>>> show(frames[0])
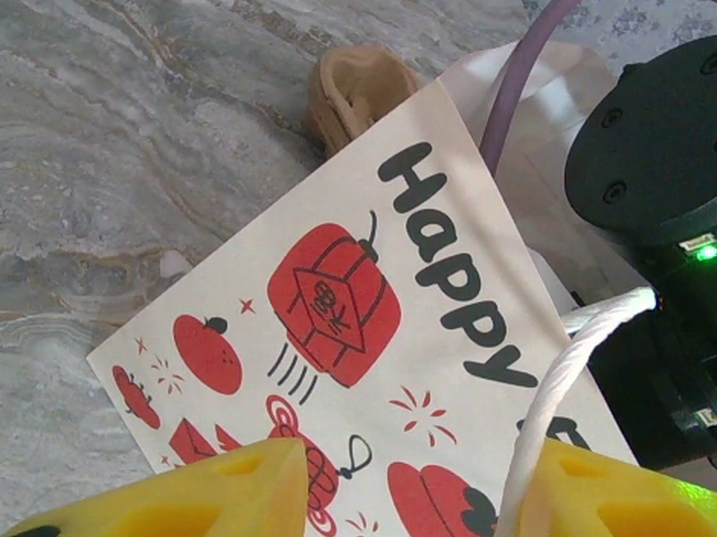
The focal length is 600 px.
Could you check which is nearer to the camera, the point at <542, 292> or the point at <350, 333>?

The point at <542, 292> is closest.

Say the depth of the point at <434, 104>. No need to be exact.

The depth is 6 in.

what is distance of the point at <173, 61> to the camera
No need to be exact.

The camera is 17 in from the point at <173, 61>.

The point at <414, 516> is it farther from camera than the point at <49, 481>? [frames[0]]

no

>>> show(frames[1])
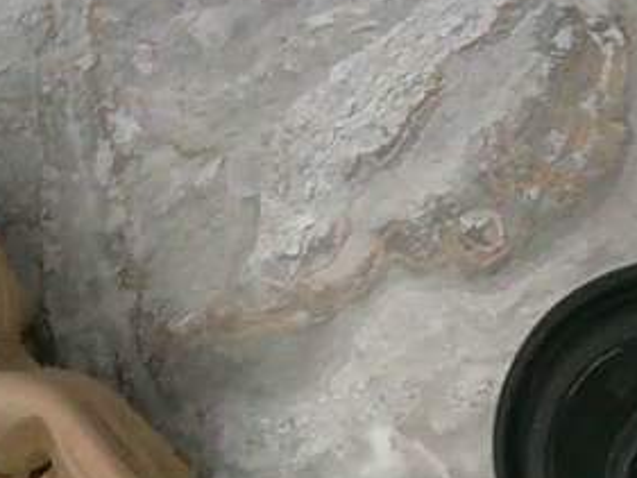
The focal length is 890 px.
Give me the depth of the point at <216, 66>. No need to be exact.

Depth: 14 in.

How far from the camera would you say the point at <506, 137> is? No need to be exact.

It's 13 in away.

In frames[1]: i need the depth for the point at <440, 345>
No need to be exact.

Estimated at 13 in.

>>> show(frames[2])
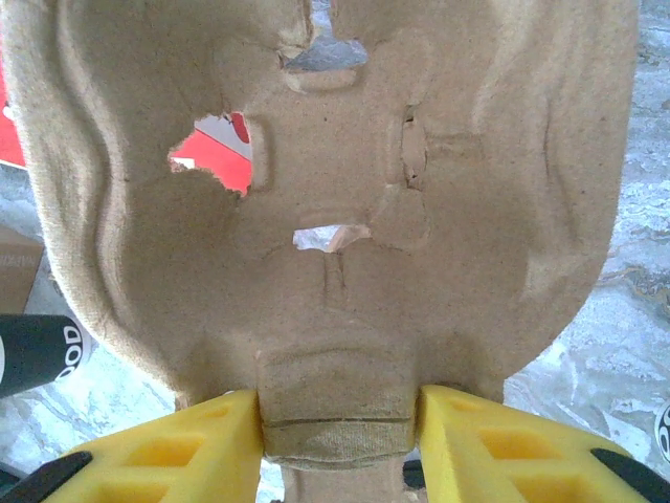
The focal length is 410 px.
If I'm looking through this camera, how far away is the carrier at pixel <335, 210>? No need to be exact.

Close to 5 in.

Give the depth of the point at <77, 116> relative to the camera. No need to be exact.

Close to 3 in.

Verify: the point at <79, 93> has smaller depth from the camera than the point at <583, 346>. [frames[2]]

yes

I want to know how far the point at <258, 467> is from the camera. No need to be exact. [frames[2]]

It's about 3 in away.

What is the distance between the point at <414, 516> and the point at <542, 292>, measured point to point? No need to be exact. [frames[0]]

roughly 4 in

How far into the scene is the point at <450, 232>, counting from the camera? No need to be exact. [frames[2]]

Maybe 4 in.

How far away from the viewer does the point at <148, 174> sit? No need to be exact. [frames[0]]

Roughly 15 in.

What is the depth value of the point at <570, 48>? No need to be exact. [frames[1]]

Roughly 12 in from the viewpoint.

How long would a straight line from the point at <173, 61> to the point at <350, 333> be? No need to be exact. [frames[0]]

It's about 12 in.

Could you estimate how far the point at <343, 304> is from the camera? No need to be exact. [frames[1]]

The point at <343, 304> sits about 13 in away.

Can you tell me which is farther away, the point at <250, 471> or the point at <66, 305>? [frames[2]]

The point at <66, 305>, it's more distant.

